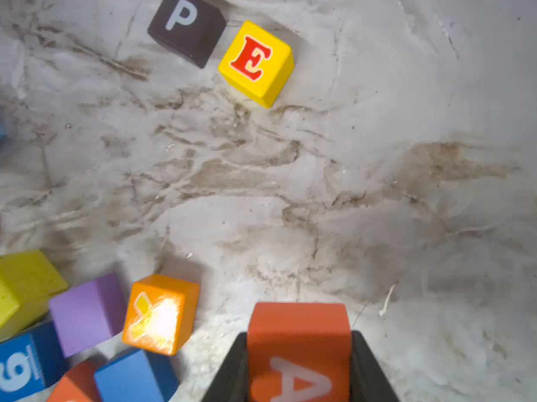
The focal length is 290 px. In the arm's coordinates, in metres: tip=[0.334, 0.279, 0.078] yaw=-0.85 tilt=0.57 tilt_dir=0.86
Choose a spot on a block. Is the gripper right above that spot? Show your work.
Block: at (298, 340)
Where the gripper would land: (301, 348)
Gap right in the picture ≈ 0.000 m
Gap up in the picture ≈ 0.008 m
Picture right, in the arm's axes = (cos(yaw), sin(yaw)) = (cos(-0.85), sin(-0.85)) = (0.660, -0.751)
Picture up, in the arm's axes = (-sin(yaw), cos(yaw)) = (0.751, 0.660)
Move = gap right · picture right + gap up · picture up = 0.000 · (0.660, -0.751) + 0.008 · (0.751, 0.660) = (0.006, 0.005) m
Target = tip + move = (0.334, 0.279) + (0.006, 0.005) = (0.340, 0.284) m
Distance to move = √(0.006² + 0.005²) = 0.008 m
Lined up (within 0.02 m)? 0.008 < 0.02, so yes
